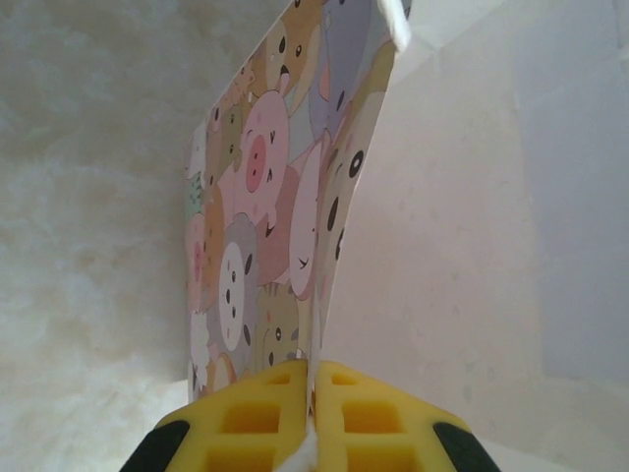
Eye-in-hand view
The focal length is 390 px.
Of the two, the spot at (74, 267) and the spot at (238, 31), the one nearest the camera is the spot at (74, 267).
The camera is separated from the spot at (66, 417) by 28.2 cm.
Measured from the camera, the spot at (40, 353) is 28.0 cm away.
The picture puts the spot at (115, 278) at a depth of 31.1 cm.
